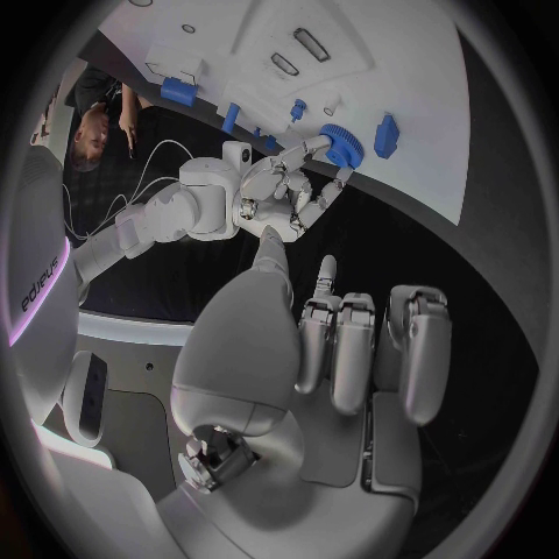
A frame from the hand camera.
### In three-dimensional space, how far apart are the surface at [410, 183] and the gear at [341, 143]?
about 9.1 cm

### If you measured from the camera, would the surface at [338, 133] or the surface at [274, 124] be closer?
the surface at [338, 133]

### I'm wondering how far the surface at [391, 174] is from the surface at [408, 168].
about 3.7 cm

